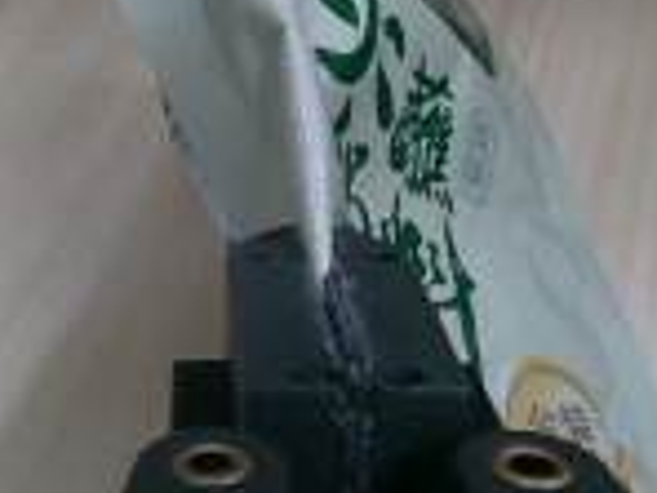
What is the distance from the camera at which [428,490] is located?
80 mm

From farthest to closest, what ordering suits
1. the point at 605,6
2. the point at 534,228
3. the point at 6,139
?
the point at 605,6, the point at 6,139, the point at 534,228

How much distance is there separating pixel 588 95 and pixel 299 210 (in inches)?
7.23

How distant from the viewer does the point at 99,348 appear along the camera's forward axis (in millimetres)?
191

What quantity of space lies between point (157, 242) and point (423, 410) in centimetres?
13.8

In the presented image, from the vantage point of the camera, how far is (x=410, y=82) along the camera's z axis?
0.157 metres

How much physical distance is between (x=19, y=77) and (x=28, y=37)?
1.5 centimetres

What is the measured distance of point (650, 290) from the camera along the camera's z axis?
0.777ft

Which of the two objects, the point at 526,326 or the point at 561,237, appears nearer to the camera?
the point at 526,326

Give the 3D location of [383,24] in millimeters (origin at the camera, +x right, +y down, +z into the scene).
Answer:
(8, -33, 147)

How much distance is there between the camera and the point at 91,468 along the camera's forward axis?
0.176 meters

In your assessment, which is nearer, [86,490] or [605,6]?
[86,490]

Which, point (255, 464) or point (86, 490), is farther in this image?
point (86, 490)

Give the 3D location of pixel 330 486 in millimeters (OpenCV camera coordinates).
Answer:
(0, 20, 81)

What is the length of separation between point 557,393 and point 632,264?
82mm

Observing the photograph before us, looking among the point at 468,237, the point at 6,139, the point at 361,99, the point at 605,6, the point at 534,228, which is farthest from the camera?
the point at 605,6

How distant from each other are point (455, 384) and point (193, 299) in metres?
0.129

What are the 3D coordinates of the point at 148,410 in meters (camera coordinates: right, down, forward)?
(-0.035, 0.032, 0.186)

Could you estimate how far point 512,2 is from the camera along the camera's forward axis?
0.963 feet

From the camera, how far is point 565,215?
0.209m

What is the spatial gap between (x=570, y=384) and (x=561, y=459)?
0.103 m

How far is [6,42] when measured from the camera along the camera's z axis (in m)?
0.235

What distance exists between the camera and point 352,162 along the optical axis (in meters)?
0.137
